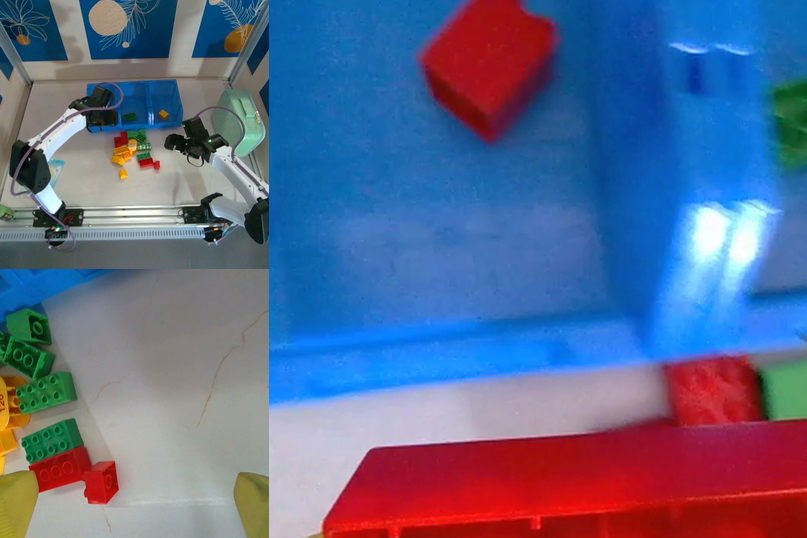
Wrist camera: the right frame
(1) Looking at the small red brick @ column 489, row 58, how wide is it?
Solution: 39 millimetres
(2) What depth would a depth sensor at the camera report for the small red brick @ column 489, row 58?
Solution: 211 millimetres
